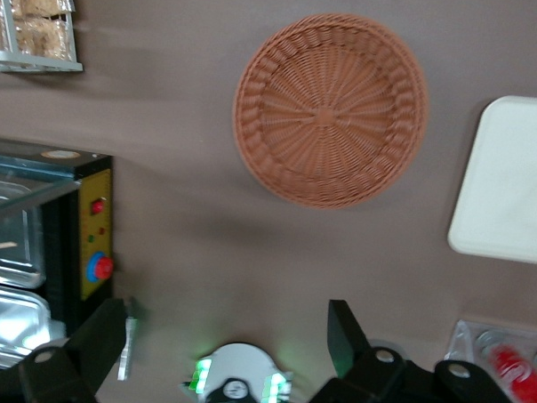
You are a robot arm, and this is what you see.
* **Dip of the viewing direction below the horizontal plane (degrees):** 72°
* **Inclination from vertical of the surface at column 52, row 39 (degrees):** 79°
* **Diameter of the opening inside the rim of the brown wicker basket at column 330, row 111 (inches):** 10.8 inches
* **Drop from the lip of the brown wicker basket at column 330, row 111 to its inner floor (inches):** 1.9 inches
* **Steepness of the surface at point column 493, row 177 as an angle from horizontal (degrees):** 0°
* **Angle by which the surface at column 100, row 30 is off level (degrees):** 0°
